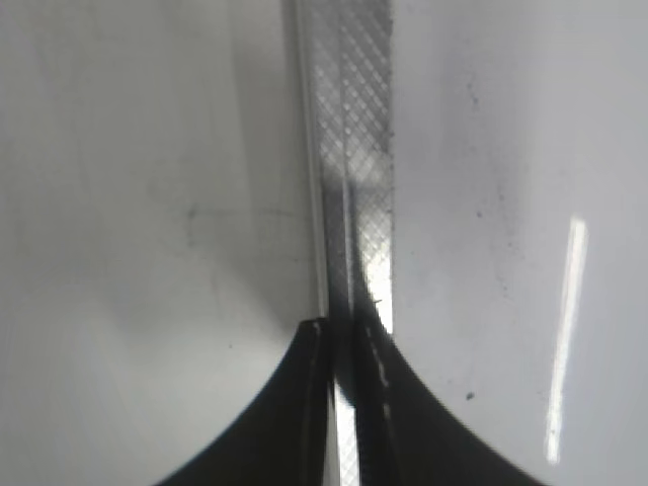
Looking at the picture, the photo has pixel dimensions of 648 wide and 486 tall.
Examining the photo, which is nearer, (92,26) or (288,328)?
(92,26)

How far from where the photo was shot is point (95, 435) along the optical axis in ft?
0.391

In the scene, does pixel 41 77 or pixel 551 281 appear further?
pixel 551 281

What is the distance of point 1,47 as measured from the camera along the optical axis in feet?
0.288

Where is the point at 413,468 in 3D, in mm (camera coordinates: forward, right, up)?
(65, 12, -32)

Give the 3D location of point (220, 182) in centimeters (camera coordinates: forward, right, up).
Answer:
(10.3, -2.2, 0.9)

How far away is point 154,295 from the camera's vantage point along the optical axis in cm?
11.0

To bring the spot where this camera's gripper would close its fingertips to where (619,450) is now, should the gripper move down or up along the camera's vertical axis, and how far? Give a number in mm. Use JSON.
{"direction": "down", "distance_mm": 30}

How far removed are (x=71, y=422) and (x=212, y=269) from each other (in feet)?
0.164

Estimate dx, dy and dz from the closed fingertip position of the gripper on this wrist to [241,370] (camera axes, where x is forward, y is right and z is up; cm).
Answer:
(0.0, -2.3, 0.1)

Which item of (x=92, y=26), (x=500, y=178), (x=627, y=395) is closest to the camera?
(x=92, y=26)

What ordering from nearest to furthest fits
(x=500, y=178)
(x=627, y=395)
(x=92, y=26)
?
1. (x=92, y=26)
2. (x=500, y=178)
3. (x=627, y=395)

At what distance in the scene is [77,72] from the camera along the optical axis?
0.092 m

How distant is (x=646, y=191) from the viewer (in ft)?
0.389

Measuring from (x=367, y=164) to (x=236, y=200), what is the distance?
0.093 ft

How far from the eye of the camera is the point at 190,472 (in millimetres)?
65

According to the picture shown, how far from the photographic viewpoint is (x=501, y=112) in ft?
0.346

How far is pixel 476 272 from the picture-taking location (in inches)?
4.60

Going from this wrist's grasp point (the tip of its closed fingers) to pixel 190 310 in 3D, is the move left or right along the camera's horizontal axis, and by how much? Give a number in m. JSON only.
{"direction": "left", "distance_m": 0.033}

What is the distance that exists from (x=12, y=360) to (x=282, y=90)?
0.082m

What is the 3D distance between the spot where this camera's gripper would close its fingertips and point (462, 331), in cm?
3.3

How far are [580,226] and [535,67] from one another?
3.9cm

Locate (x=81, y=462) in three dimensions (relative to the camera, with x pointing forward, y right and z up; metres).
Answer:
(0.121, -0.058, -0.057)

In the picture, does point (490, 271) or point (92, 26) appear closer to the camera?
point (92, 26)

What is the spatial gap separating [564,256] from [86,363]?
0.113 meters

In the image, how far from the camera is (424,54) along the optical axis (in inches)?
3.86

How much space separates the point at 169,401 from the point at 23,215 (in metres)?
0.054
